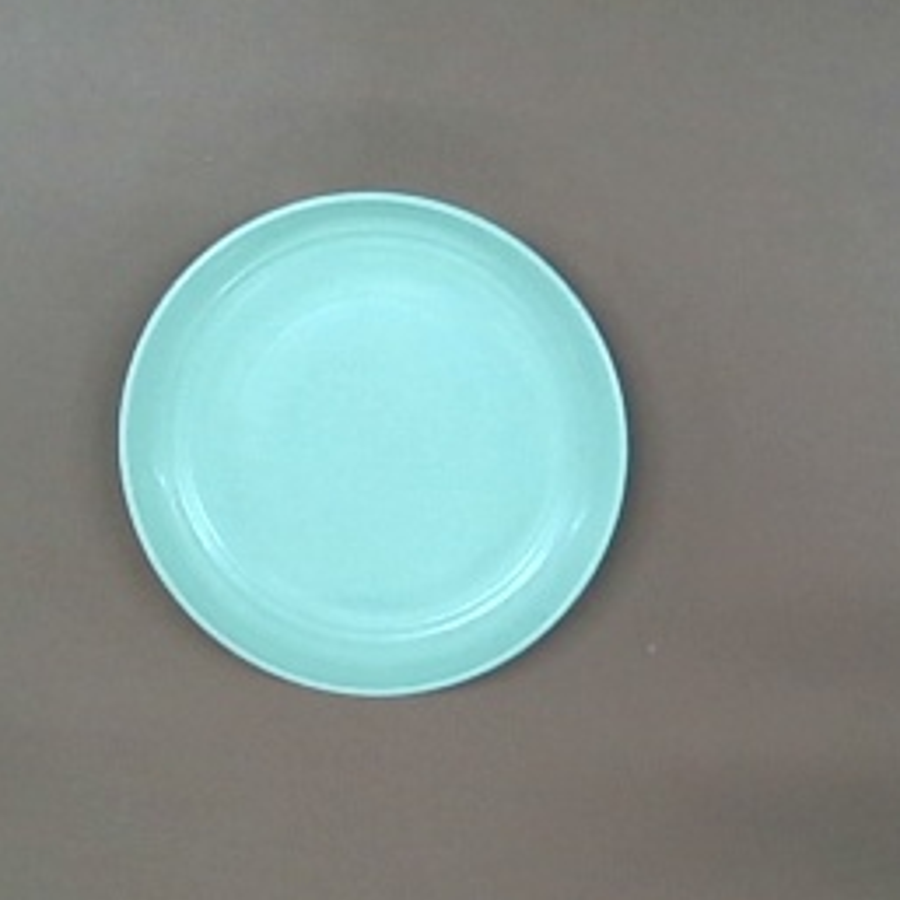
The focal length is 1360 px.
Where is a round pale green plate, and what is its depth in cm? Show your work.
Position in the image: (376, 432)
Edge pixels: (120, 444), (625, 444)
Size in pixels = 625 - 120 = 505 px
True size ~ 19.9 cm
Distance = focal length * true size / size in pixels = 1360 * 19.9 / 505 = 53.6 cm
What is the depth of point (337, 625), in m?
0.563
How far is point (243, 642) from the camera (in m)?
0.553
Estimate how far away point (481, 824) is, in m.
0.591
